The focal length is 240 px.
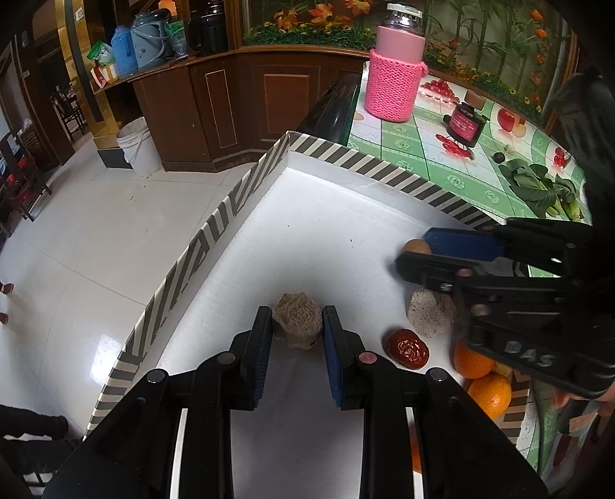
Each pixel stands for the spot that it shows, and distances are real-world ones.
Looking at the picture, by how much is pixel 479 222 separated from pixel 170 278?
21.6cm

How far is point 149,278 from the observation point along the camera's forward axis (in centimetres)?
98.8

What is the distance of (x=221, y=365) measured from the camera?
0.233ft

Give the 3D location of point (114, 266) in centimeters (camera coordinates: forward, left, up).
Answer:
(101.6, 99.3, -8.0)

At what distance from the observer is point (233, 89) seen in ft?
3.313

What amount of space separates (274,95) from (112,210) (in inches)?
50.08

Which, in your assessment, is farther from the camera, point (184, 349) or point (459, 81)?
point (459, 81)

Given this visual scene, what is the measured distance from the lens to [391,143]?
25.9 cm

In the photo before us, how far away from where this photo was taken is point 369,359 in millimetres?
74

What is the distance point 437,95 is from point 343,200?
40.7 cm

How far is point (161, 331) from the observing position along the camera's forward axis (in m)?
0.103

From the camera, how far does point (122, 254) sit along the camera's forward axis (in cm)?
105.8

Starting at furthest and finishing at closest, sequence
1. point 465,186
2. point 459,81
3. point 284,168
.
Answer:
point 459,81
point 465,186
point 284,168

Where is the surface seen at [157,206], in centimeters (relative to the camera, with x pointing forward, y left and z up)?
(123.0, 83.7, 27.2)

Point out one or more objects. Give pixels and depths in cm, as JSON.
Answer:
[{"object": "red date", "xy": [408, 348], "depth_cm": 11.1}, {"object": "white tray", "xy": [338, 215], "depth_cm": 17.2}, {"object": "pink knitted bottle", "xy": [394, 73], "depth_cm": 22.8}, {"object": "brown fruit", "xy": [414, 247], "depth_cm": 13.7}, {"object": "dark jar", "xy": [464, 124], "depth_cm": 25.8}]

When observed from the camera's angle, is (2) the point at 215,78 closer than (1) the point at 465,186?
No

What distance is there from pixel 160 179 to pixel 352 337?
1.671 meters

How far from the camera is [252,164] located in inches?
56.15
